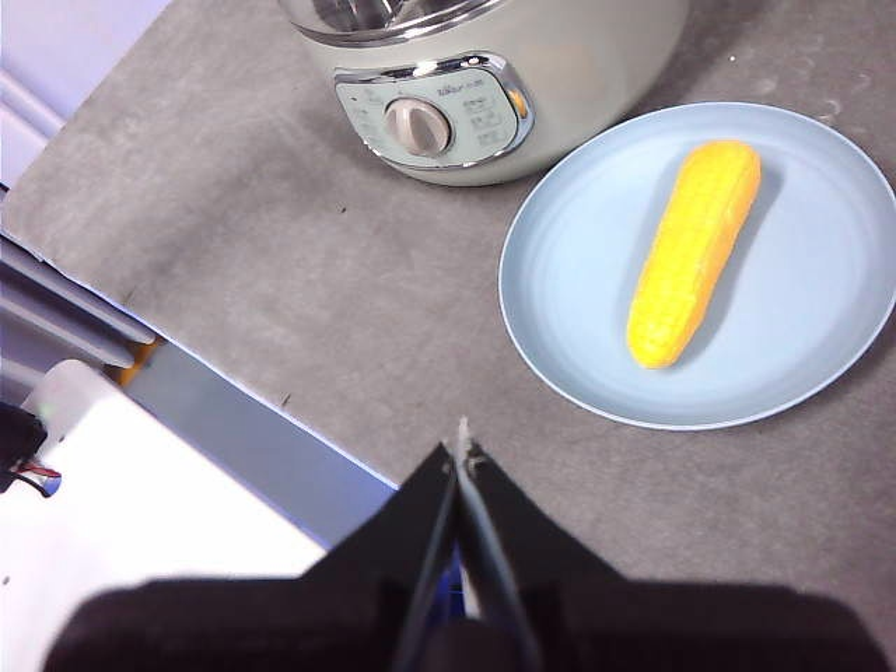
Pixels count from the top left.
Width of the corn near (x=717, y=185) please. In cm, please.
about 3.6 cm
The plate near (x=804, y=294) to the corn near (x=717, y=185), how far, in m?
about 0.069 m
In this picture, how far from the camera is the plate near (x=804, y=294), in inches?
about 12.4 in
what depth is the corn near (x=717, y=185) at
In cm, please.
about 32.2 cm
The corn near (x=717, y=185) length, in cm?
about 13.0 cm
